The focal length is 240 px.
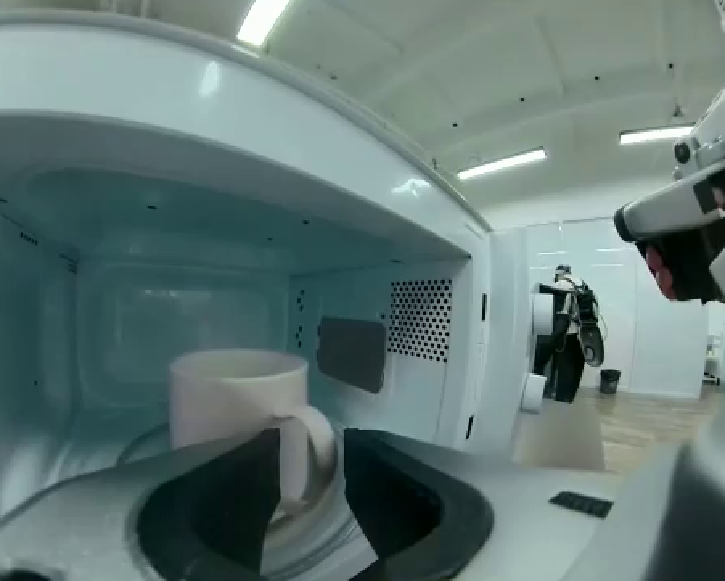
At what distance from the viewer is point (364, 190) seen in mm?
101

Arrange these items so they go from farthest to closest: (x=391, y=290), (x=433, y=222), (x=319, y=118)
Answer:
(x=391, y=290) > (x=433, y=222) > (x=319, y=118)

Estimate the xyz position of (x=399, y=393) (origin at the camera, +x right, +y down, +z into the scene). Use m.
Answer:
(0.034, 0.087, 0.200)

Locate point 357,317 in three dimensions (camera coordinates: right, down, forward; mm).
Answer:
(-4, 27, 241)

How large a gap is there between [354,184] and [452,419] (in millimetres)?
175

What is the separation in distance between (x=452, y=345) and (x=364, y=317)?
3.49 inches

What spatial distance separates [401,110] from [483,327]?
4154 millimetres

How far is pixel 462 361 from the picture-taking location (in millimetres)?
174

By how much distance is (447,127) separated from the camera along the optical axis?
368.6cm

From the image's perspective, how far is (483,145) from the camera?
352.3cm

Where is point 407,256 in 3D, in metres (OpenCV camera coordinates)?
(0.034, -0.026, 0.187)

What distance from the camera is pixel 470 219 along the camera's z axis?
17.3 centimetres

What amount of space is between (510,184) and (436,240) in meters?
4.652

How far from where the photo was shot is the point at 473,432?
0.636 ft

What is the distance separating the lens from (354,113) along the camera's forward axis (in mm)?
95

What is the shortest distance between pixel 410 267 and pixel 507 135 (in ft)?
14.600

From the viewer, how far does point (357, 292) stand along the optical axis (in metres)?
0.245

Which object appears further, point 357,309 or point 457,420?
point 357,309

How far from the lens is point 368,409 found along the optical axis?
0.717ft

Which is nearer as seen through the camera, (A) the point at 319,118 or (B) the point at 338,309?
(A) the point at 319,118

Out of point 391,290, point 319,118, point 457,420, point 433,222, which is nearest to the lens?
point 319,118

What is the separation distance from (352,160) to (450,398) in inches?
6.73

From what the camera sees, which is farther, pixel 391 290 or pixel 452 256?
pixel 391 290
